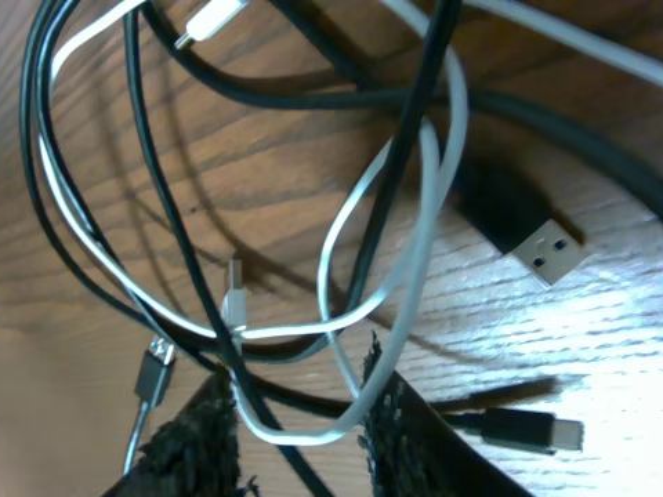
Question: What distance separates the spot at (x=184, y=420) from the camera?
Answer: It's 0.071 m away.

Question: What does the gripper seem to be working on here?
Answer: Picking up or untangling cables

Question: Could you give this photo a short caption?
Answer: Tangled cables on a wooden surface

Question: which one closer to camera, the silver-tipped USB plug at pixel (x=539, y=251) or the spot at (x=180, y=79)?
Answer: It looks like the silver-tipped USB plug at pixel (x=539, y=251) is nearer.

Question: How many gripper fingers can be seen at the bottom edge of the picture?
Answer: Two gripper fingers are visible.

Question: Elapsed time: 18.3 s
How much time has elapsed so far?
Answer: 18.3 s

